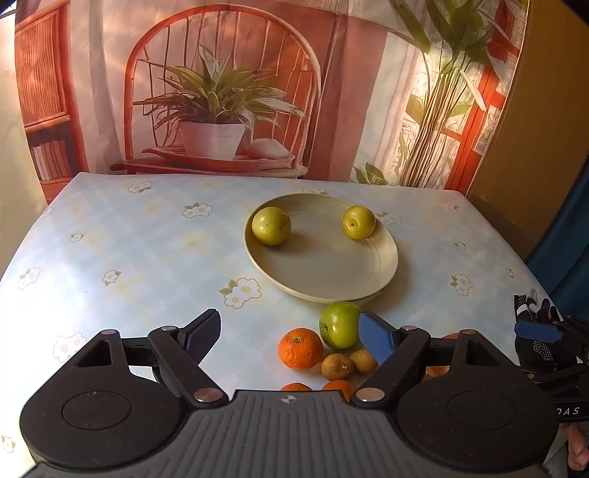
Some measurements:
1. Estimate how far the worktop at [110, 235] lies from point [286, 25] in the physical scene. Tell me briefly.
Around 46 cm.
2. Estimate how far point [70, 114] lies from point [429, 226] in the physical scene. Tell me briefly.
Around 79 cm.
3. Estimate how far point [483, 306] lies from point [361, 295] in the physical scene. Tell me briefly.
Around 20 cm.
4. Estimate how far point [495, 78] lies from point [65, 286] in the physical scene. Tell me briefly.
Around 95 cm.
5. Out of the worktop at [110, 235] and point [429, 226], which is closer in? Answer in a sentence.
The worktop at [110, 235] is in front.
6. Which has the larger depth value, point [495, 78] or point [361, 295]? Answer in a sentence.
Point [495, 78], it's more distant.
